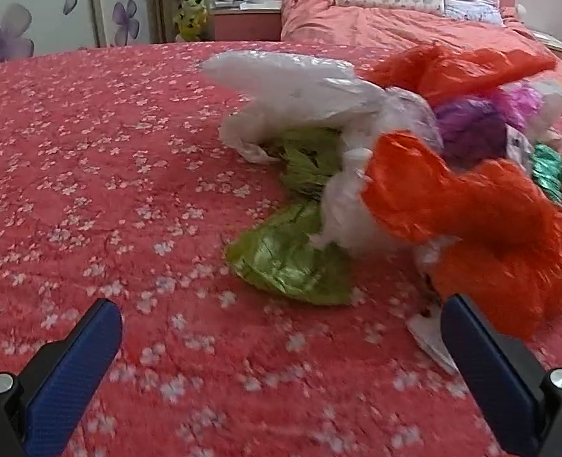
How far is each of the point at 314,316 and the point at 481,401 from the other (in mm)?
119

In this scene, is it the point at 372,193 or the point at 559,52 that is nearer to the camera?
the point at 372,193

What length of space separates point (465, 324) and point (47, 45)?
1.570m

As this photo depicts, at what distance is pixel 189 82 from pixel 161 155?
0.154 m

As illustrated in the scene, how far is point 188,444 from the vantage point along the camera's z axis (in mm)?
143

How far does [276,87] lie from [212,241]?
11.4 centimetres

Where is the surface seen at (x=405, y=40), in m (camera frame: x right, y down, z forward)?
(0.541, -0.796, 1.454)

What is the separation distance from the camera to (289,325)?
0.621ft

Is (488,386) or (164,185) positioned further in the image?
(164,185)

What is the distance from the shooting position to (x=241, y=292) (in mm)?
204

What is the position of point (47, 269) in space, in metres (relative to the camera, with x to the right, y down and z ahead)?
(-0.144, 0.028, 0.206)

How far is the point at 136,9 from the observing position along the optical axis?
1.839 meters

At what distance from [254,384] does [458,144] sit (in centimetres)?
18.0

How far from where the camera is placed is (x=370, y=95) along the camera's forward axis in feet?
0.712

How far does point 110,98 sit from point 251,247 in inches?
11.53

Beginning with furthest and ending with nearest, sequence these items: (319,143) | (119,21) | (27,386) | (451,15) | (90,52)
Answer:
1. (451,15)
2. (119,21)
3. (90,52)
4. (319,143)
5. (27,386)

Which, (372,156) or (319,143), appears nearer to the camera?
(372,156)

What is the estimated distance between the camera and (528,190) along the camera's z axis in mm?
169

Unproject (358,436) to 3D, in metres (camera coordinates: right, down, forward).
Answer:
(0.033, 0.091, 0.147)

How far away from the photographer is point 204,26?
2152 mm

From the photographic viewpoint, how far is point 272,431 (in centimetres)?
15.0

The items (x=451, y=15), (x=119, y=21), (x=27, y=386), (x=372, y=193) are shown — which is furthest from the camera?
(x=451, y=15)

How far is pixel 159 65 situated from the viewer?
1.487ft
